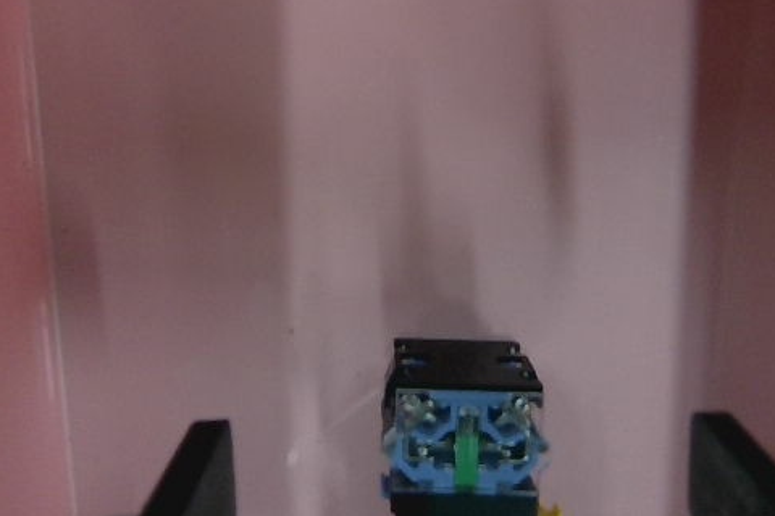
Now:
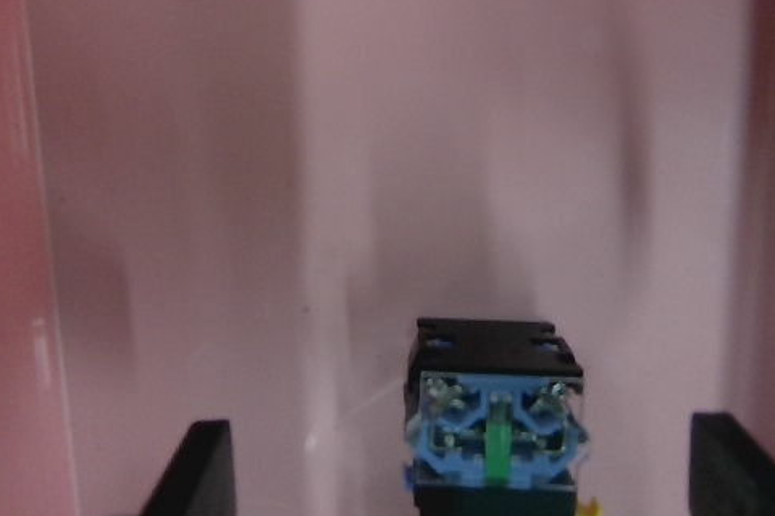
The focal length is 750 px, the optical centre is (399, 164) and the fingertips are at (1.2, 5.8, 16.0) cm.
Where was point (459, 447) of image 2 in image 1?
[431, 457]
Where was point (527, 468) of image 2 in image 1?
[493, 476]
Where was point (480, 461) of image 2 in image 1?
[450, 470]
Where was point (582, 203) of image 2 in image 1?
[543, 233]
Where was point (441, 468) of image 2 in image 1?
[415, 477]
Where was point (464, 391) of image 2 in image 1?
[435, 405]
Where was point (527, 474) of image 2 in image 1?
[493, 482]
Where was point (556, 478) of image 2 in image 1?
[519, 484]
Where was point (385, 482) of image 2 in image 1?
[363, 492]
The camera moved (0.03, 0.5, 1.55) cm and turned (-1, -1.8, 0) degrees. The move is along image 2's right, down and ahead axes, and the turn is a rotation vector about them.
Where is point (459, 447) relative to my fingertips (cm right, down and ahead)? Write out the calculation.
In image 1: (431, 457)
Lens distortion: small
Corrected for the turn = (431, 457) rotated by (1, 1.8, 0) degrees = (454, 443)
Shift in x = 454 - 459 = -5 px, too small to triangulate
Estimated depth ≈ 15.0 cm
Right of the camera = (x - centre x) · depth / focal length = (459 - 399) · 15.0 / 750 = 1.2 cm
Down from the camera = (y - centre y) · depth / focal length = (447 - 164) · 15.0 / 750 = 5.7 cm
From the fingertips = (right, down, depth) - fingertips = (1.2, 5.7, 15.0) - (1.2, 5.8, 16.0) = (0.0, -0.1, -1.0) cm
Would closing now pinch that exact spot? yes
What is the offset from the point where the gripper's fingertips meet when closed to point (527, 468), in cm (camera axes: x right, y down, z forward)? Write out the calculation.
In image 1: (493, 476)
Lens distortion: small
Corrected for the turn = (493, 476) rotated by (1, 1.8, 0) degrees = (516, 462)
Shift in x = 516 - 527 = -11 px
Pixels from centre = 516 - 399 = 117 px
Depth = (focal length · move right - pixels from centre · move ahead) / shift = (750 · 0.03 - 117 · 1.55) / (-11) = (22.5 - 181.35) / (-11) = -158.85 / (-11) = 14.4 cm
Right of the camera = (x - centre x) · depth / focal length = (527 - 399) · 14.4 / 750 = 2.5 cm
Down from the camera = (y - centre y) · depth / focal length = (468 - 164) · 14.4 / 750 = 5.8 cm
From the fingertips = (right, down, depth) - fingertips = (2.5, 5.8, 14.4) - (1.2, 5.8, 16.0) = (1.3, 0.0, -1.6) cm
Would closing now pinch that exact spot? yes
